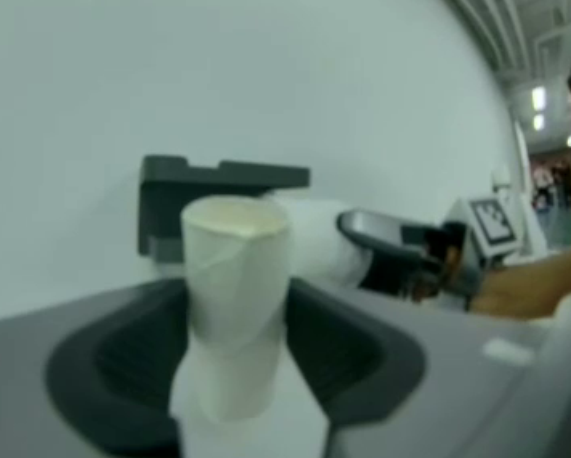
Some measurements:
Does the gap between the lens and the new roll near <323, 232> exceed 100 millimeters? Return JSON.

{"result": true}

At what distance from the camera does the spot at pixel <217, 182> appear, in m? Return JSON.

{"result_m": 0.188}

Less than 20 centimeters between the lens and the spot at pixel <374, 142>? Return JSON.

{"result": false}

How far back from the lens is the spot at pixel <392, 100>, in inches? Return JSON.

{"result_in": 20.9}

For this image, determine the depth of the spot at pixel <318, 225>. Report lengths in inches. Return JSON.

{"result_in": 8.3}

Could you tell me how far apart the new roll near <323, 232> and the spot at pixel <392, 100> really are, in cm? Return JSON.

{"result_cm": 50.4}

